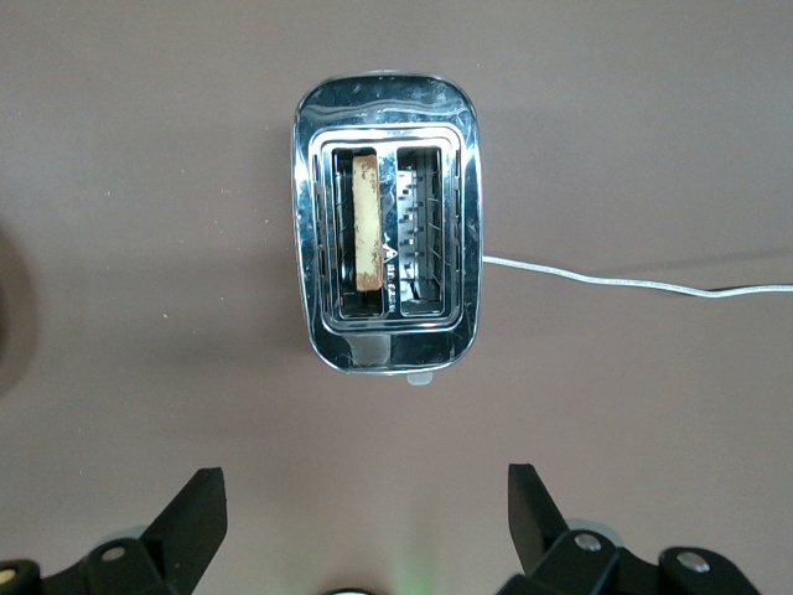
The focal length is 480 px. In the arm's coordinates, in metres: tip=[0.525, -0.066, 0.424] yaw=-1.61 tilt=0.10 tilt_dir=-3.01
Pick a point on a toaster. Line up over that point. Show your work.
Toaster: pixel (385, 224)
Where the gripper would land: (378, 304)
Gap right in the image ≈ 0.006 m
Gap up in the image ≈ 0.068 m
Image right, in the arm's axes = (cos(yaw), sin(yaw)) = (cos(-1.61), sin(-1.61)) = (-0.039, -0.999)
Image up, in the arm's axes = (-sin(yaw), cos(yaw)) = (0.999, -0.039)
Move = gap right × image right + gap up × image up = 0.006 × (-0.039, -0.999) + 0.068 × (0.999, -0.039) = (0.068, -0.009) m
Target = tip + move = (0.525, -0.066) + (0.068, -0.009) = (0.593, -0.075) m
Distance to move = √(0.068² + (-0.009)²) = 0.069 m
Lined up before the move (within 0.02 m)? 0.069 ≥ 0.02, so no
